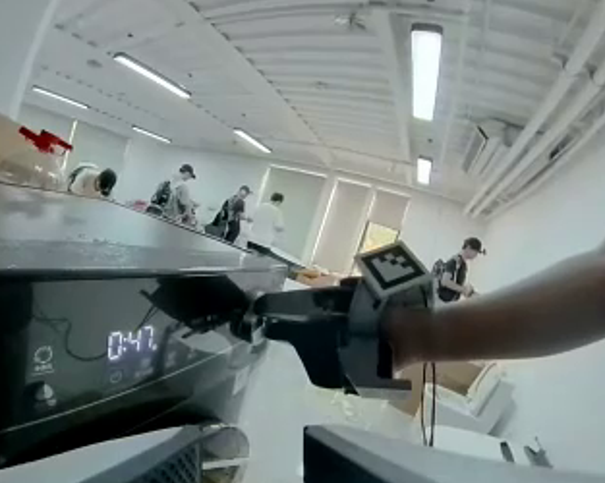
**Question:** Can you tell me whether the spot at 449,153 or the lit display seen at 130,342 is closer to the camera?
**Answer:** The lit display seen at 130,342 is closer.

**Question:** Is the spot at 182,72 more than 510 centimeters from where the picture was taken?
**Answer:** No

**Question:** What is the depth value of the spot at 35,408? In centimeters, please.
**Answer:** Estimated at 10.9 centimeters.

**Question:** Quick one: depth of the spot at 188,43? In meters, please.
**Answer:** I'd say 2.820 meters.

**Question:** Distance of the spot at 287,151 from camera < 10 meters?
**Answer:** Yes

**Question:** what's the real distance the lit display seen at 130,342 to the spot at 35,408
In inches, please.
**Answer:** Close to 3.0 inches.

